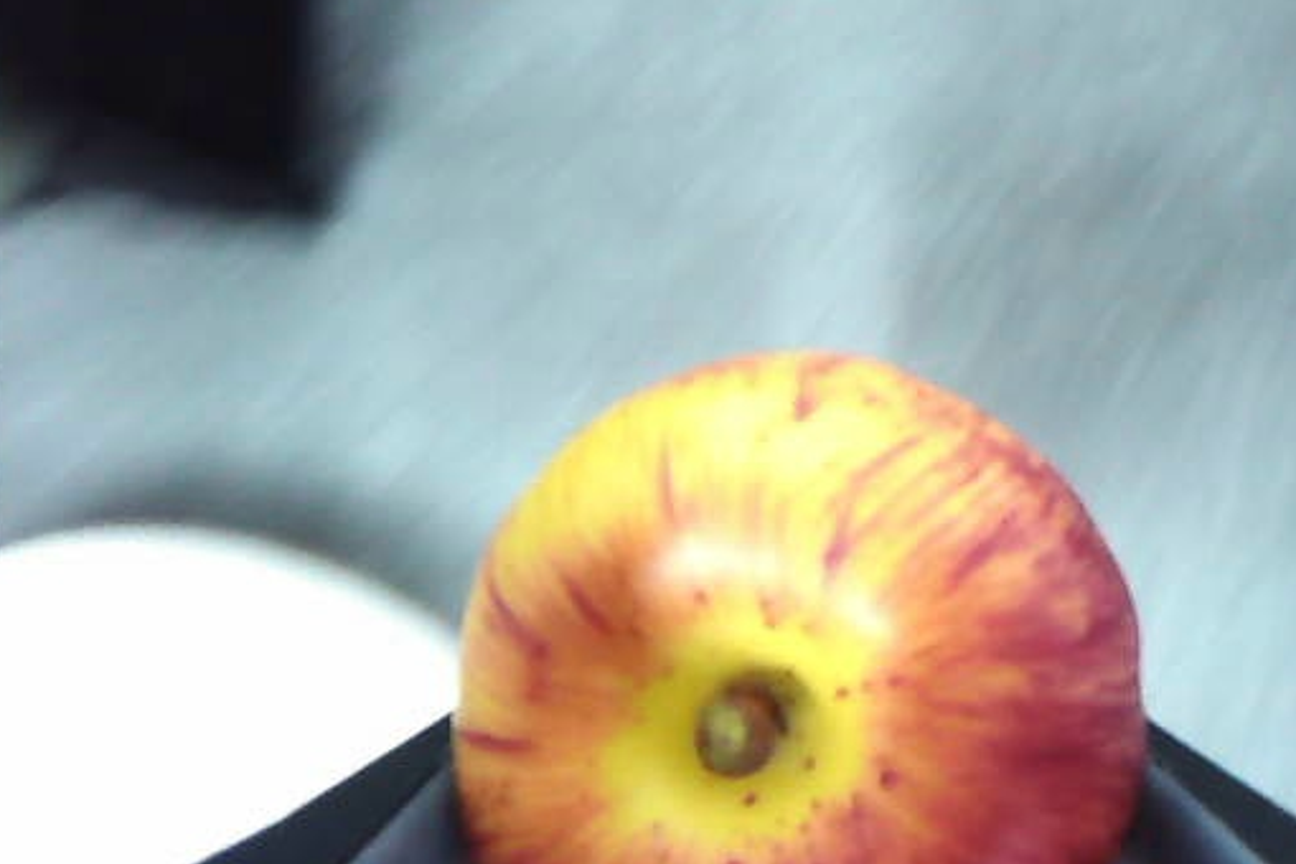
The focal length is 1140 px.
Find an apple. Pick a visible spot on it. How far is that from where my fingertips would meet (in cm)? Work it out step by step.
Where the fingertips would meet: pixel (825, 774), depth ~ 12.3 cm
Apple: pixel (799, 733), depth ~ 9.4 cm
Forward = object depth - fingertip depth = 9.4 - 12.3 = -2.9 cm
Right of the fingertips ~ -0.2 cm
Down from the fingertips ~ -1.0 cm
Straight-line distance = sqrt(forward**2 + right**2 + down**2) = sqrt((-2.9)**2 + (-0.2)**2 + (-1.0)**2) = 3.1 cm
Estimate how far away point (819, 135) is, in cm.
23.0
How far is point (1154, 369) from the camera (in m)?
0.224
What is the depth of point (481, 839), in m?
0.103
